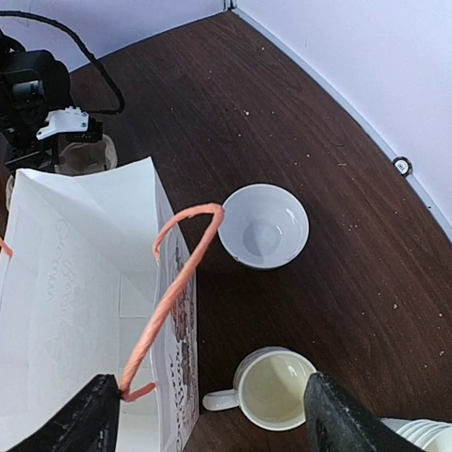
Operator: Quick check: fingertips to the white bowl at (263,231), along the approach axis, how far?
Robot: 34.8 centimeters
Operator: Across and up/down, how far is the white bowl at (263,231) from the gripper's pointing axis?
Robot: Right by 7.8 centimeters, down by 10.4 centimeters
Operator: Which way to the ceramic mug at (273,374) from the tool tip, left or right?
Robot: Right
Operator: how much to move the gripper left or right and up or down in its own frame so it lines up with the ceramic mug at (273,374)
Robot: Right by 7.2 centimeters, down by 19.4 centimeters
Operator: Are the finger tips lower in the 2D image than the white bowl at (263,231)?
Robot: Yes
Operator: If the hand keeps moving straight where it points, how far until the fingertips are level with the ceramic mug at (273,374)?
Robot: 16.5 centimeters
